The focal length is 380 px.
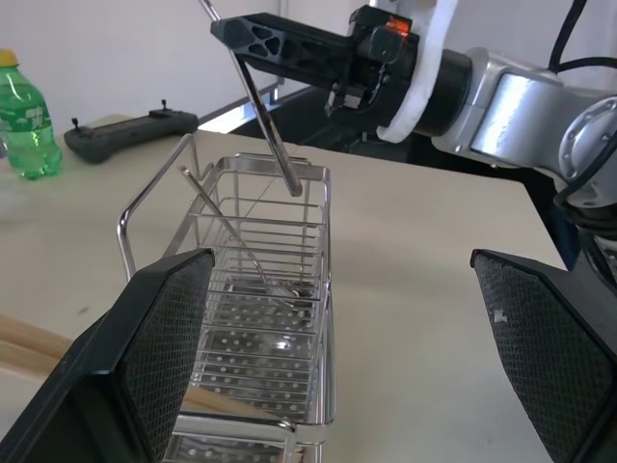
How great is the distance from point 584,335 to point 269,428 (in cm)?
11.3

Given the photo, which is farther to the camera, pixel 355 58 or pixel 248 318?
pixel 248 318

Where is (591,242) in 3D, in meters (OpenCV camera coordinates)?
(0.186, 0.006, 0.249)

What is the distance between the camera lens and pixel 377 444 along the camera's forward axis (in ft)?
0.837

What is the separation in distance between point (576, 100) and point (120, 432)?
0.232 metres

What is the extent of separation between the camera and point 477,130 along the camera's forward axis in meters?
0.199

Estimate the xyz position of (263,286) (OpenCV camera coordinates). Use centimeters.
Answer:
(-4.3, 5.1, 36.2)

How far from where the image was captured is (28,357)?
11.3cm

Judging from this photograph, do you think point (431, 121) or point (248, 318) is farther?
point (248, 318)

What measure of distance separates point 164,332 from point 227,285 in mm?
302

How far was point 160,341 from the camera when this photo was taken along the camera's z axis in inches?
2.69

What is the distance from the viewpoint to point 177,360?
2.98 inches

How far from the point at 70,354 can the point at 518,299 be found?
8.5 centimetres

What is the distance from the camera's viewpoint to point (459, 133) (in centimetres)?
19.9

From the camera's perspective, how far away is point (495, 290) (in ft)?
0.299

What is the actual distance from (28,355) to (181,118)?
25.97 inches

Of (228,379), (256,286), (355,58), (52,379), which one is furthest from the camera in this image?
(256,286)

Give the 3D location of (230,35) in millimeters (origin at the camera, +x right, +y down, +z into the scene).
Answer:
(-35, -88, 168)

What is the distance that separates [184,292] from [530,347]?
72 millimetres

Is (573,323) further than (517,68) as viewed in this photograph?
No

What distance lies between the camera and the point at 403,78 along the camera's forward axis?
177 mm

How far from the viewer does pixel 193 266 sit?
0.087 metres

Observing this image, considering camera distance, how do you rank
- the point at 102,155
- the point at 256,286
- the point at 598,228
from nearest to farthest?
the point at 598,228 < the point at 256,286 < the point at 102,155
